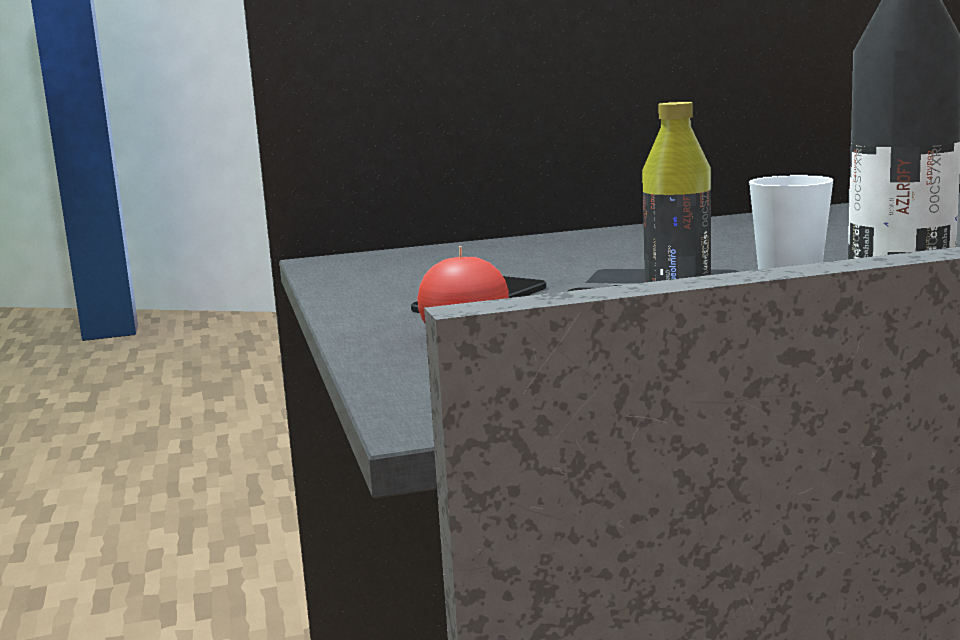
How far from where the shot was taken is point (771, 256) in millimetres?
1033

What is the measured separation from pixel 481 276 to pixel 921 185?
372 mm

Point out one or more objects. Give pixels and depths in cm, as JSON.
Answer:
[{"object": "cup", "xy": [790, 219], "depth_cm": 101.2}]

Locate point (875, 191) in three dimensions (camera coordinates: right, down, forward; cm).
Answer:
(33.2, -10.8, 91.8)

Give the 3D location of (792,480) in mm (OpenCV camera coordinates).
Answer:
(125, 64, 437)

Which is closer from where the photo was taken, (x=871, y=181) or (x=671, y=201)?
(x=871, y=181)

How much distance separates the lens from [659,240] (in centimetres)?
99.4

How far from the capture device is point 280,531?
2.35 m

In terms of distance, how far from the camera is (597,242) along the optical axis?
1.42 m

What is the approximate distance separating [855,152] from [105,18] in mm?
3938

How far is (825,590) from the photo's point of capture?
45.3cm

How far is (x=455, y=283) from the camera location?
3.065 feet

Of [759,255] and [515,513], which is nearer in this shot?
[515,513]

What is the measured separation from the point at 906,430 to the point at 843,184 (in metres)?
1.24

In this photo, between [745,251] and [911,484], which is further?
[745,251]

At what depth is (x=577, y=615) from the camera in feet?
1.40

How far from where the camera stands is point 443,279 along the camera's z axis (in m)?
0.94

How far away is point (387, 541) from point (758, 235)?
0.76 m
